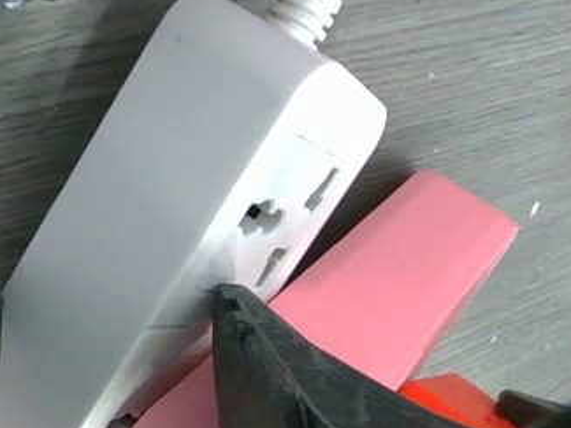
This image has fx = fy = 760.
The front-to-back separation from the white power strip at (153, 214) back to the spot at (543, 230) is 17.3 centimeters.
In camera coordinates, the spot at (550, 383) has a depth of 39.0 centimeters.
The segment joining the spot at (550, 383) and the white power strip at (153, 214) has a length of 30.4 centimeters.
